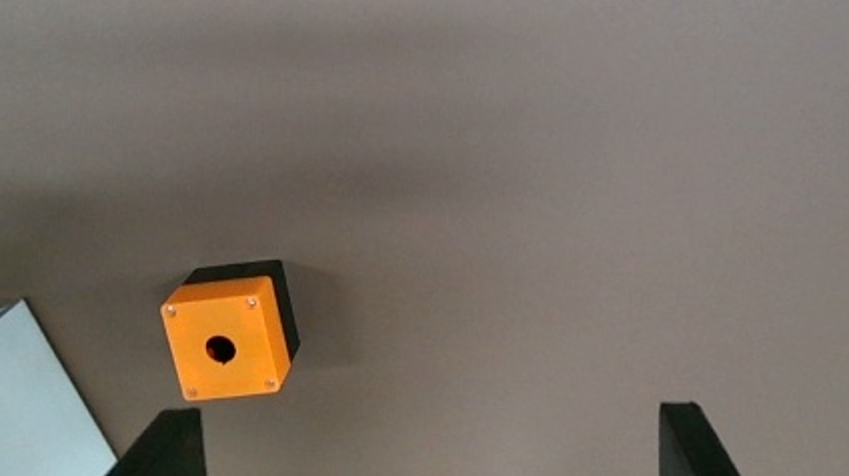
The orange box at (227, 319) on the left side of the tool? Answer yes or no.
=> Yes.
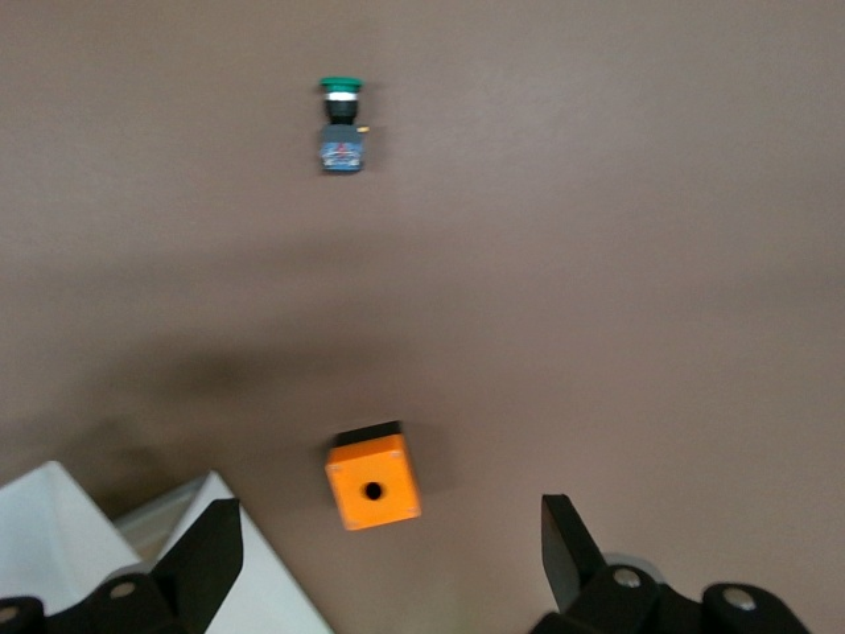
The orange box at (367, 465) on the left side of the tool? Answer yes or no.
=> Yes.
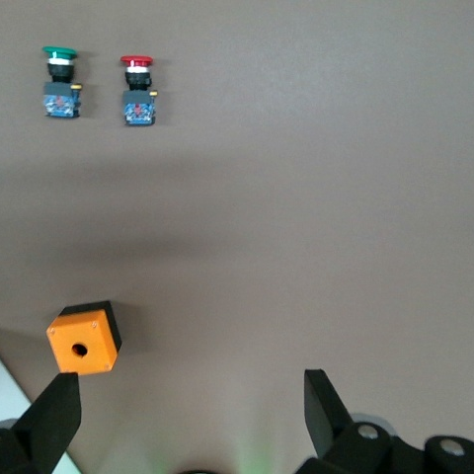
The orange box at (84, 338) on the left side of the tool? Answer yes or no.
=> Yes.
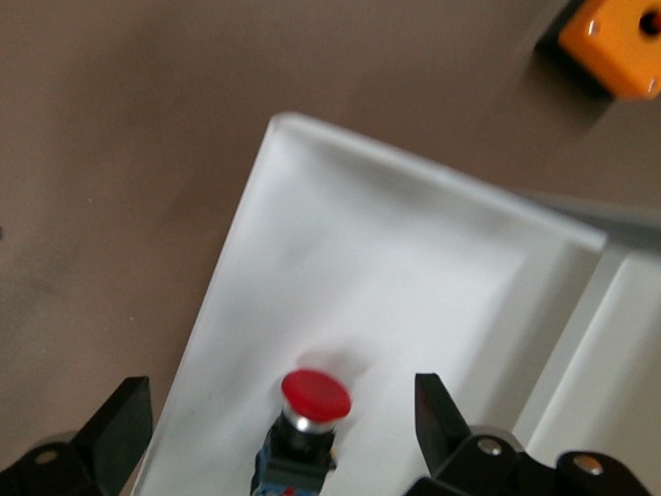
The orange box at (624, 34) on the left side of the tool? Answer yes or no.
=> No.
